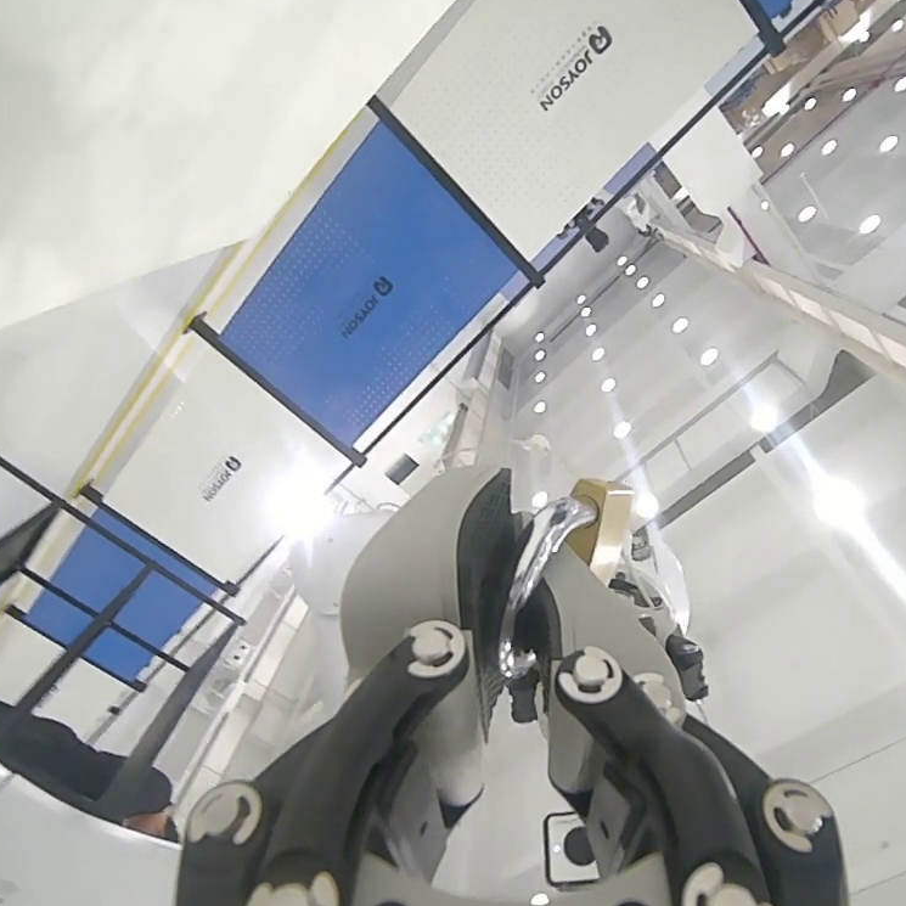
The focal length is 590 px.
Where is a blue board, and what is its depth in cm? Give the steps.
Pixel: (387, 268)
Endpoints: (298, 229), (437, 352)
Size in the image = sqrt((437 - 298)^2 + (352 - 229)^2) = 186 px
Real size ≈ 97.9 cm
Distance = focal length * real size / size in the image = 590 * 97.9 / 186 = 310.5 cm
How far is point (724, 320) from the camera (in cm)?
991.8
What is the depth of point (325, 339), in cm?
343.5
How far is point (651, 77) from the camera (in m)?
2.58
